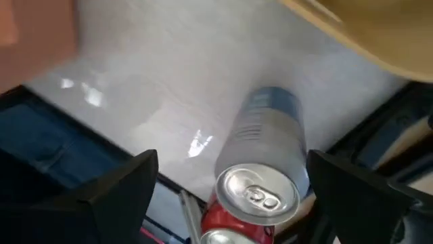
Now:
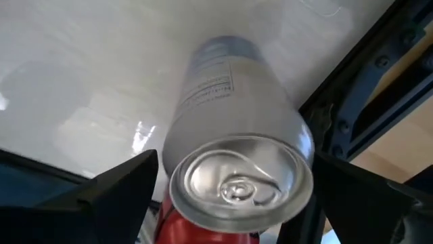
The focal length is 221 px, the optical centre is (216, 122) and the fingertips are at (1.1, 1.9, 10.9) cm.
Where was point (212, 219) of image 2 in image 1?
[238, 211]
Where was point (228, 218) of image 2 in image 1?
[248, 213]
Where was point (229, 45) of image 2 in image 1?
[273, 98]
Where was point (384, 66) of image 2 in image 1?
[404, 125]
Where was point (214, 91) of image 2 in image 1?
[249, 134]
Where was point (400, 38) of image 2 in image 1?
[419, 103]
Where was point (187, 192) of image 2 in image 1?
[225, 190]
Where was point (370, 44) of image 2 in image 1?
[395, 104]
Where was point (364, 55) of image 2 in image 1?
[387, 114]
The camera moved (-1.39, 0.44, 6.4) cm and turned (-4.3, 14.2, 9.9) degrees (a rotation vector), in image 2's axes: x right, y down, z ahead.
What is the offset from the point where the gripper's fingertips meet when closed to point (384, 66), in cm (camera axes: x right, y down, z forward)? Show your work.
In image 1: (404, 125)
Lens distortion: small
Without the rotation = (404, 125) rotated by (4.3, -14.2, -9.9) degrees = (323, 86)
Shift in x = 323 - 384 = -61 px
Pixels from centre = 323 - 216 = 107 px
Depth = (focal length * move right - pixels from centre * move ahead) / shift = (221 * (-1.39) - 107 * 6.4) / (-61) = (-307.19 - 684.8) / (-61) = -991.99 / (-61) = 16.3 cm
Right of the camera ≈ 12.6 cm
Down from the camera ≈ -4.2 cm
Offset = (right, down, depth) - fingertips = (12.6, -4.2, 16.3) - (1.1, 1.9, 10.9) = (11.5, -6.1, 5.4) cm
If I closed now, would that point be between the fingertips? no
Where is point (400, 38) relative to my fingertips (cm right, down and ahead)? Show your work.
In image 1: (419, 103)
Lens distortion: small
Without the rotation = (419, 103) rotated by (4.3, -14.2, -9.9) degrees = (331, 65)
Shift in x = 331 - 400 = -69 px
Pixels from centre = 331 - 216 = 115 px
Depth = (focal length * move right - pixels from centre * move ahead) / shift = (221 * (-1.39) - 115 * 6.4) / (-69) = (-307.19 - 736) / (-69) = -1043.19 / (-69) = 15.1 cm
Right of the camera ≈ 12.8 cm
Down from the camera ≈ -5.9 cm
Offset = (right, down, depth) - fingertips = (12.8, -5.9, 15.1) - (1.1, 1.9, 10.9) = (11.7, -7.8, 4.2) cm
If I closed now, would that point be between the fingertips? no
